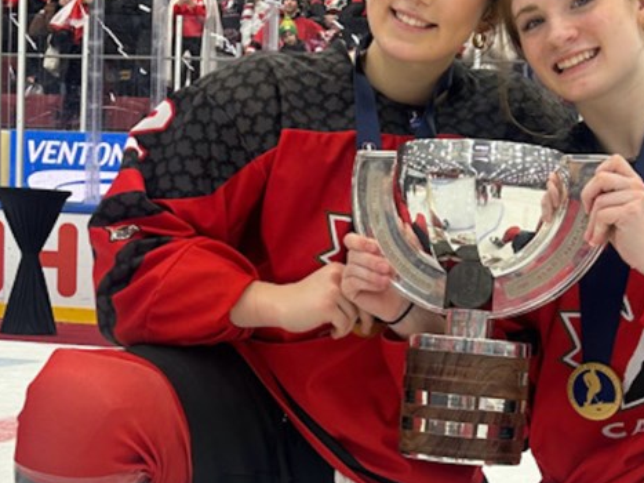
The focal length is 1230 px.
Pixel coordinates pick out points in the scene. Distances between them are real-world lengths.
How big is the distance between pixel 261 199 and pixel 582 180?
43 centimetres

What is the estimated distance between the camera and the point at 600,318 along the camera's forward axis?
127 cm

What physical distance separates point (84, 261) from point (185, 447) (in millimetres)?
5379

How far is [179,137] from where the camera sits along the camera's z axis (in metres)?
1.42

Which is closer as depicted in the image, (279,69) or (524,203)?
(524,203)

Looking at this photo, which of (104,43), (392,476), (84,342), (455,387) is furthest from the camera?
(104,43)

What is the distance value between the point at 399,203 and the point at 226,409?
31 cm

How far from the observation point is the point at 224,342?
1412 mm

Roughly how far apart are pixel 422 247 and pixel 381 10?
1.07 feet

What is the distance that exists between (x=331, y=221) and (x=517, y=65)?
1.19 ft

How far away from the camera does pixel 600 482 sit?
4.19 ft

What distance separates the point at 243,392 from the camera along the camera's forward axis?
4.56ft

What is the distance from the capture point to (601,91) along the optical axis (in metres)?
1.33

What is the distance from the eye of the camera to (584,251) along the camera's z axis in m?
1.18

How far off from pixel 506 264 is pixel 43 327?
195 inches

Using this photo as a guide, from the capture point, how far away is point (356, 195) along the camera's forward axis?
1.24 m

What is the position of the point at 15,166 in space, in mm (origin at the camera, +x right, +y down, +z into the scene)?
(-1704, -418, 7072)

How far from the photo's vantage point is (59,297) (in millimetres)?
6569

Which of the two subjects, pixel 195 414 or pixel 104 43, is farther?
pixel 104 43

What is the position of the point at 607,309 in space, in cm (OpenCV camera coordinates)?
(30, 7, 127)

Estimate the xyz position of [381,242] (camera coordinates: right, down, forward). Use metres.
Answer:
(0.06, 0.00, 1.24)

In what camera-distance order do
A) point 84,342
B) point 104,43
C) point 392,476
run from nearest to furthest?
point 392,476 → point 84,342 → point 104,43
